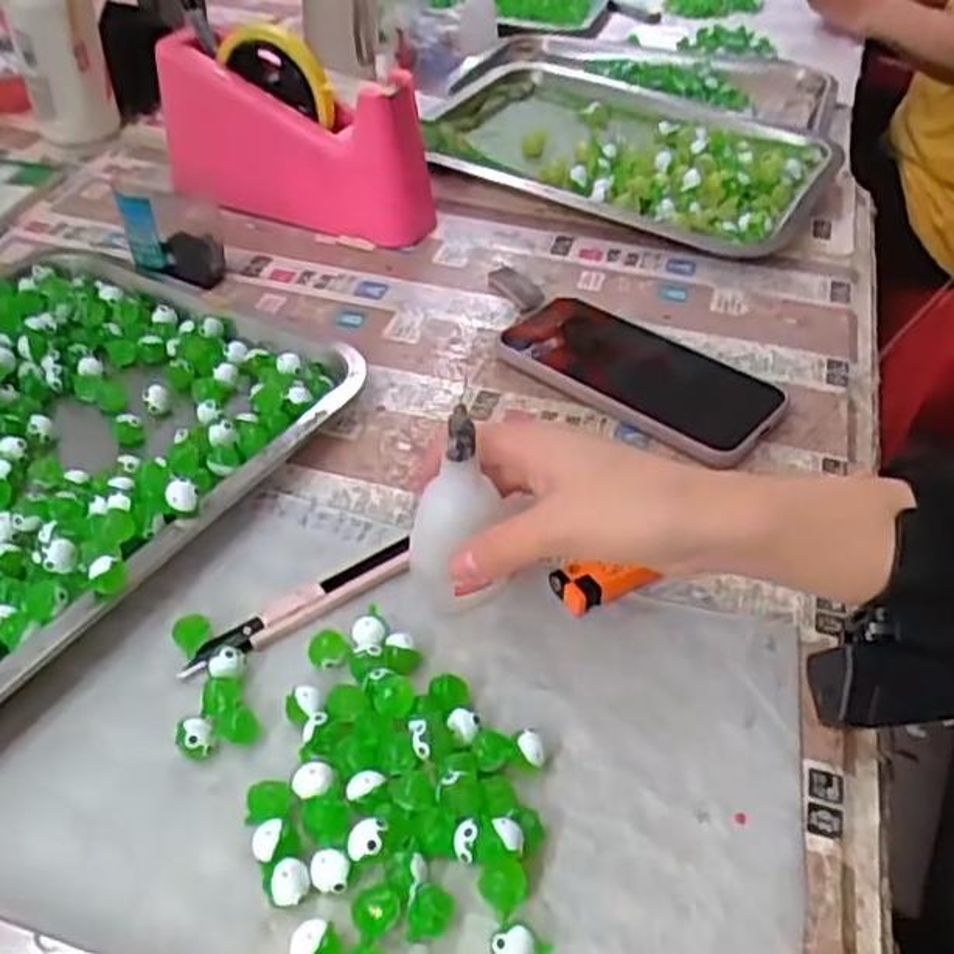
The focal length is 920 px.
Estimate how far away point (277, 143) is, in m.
0.620
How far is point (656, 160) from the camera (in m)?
0.720
